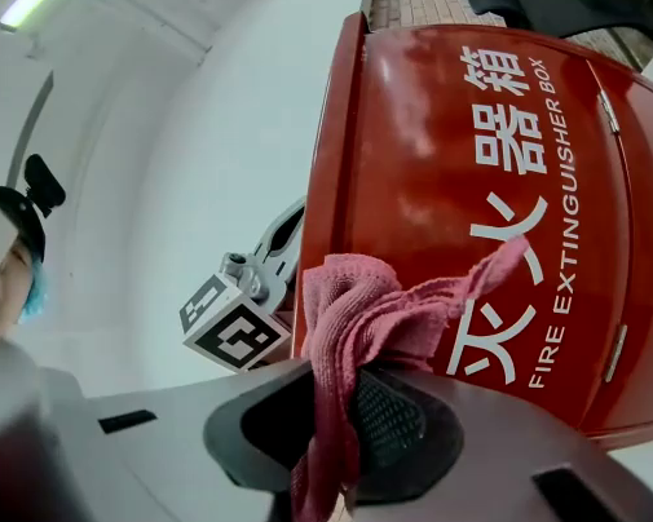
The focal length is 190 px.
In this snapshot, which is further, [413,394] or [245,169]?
[245,169]

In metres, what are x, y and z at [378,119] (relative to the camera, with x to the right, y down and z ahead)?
(0.032, -0.092, 0.108)

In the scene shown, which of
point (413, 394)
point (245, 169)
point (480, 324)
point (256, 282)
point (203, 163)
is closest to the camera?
point (413, 394)

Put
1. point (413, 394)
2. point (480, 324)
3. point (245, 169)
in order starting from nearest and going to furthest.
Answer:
point (413, 394) → point (480, 324) → point (245, 169)

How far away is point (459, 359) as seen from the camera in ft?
0.286

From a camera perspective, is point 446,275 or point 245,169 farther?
point 245,169

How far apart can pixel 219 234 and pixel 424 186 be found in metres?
0.652

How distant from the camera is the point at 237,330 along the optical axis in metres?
0.146

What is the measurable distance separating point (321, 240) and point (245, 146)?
660mm

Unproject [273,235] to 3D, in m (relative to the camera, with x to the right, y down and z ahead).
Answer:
(-0.060, -0.028, 0.215)

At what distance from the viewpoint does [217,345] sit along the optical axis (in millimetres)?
144

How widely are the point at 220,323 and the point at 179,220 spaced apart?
2.890ft

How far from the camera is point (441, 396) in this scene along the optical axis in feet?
0.189

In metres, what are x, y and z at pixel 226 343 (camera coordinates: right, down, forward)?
(-0.083, 0.067, 0.146)

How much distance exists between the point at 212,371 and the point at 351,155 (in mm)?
799

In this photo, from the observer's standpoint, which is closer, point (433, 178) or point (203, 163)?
point (433, 178)

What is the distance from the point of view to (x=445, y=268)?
0.093 m

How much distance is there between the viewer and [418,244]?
0.099 meters

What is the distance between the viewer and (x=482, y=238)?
8.3 centimetres

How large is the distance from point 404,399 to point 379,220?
9.0cm

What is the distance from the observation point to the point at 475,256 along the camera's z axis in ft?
0.280

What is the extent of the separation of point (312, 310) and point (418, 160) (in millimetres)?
104

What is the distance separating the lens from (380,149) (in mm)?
108
